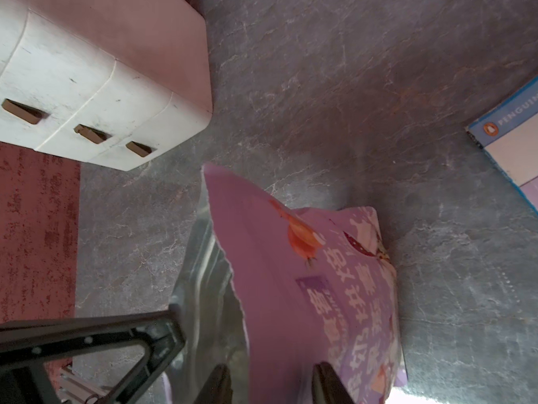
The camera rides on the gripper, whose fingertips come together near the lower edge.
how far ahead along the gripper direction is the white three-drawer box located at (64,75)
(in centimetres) Approx. 27.0cm
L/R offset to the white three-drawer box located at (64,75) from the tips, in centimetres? Left: 22.9cm
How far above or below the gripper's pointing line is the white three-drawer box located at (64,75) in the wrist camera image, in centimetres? Up: 9.5cm
